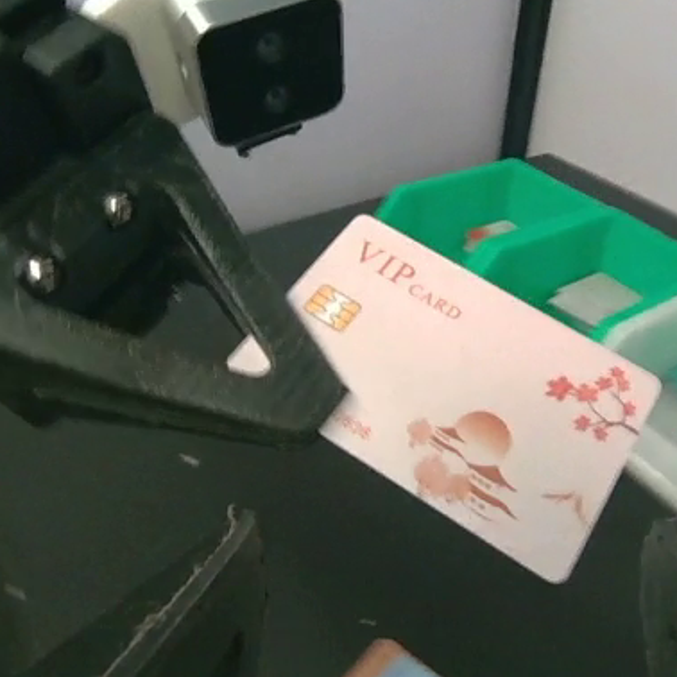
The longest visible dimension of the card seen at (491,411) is 3.3 inches.
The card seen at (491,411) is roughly 2.0 inches across.
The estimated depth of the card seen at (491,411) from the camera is 6.0 inches.
